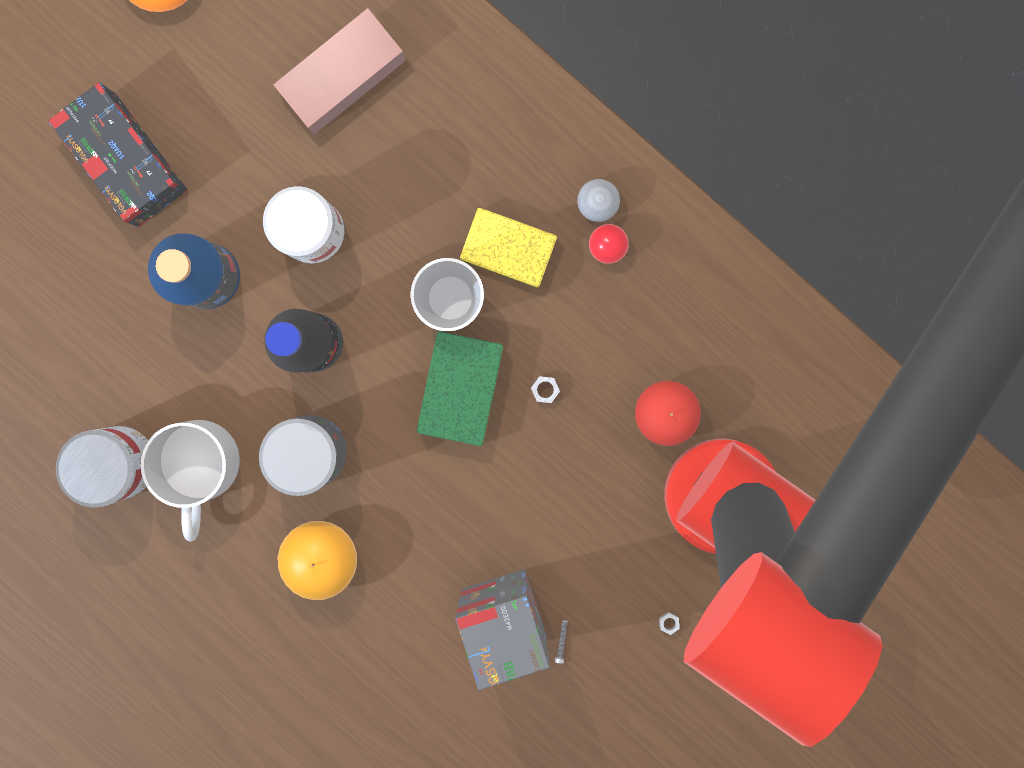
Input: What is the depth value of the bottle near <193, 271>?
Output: 152cm
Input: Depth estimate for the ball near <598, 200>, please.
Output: 163cm
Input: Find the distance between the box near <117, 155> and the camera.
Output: 160cm
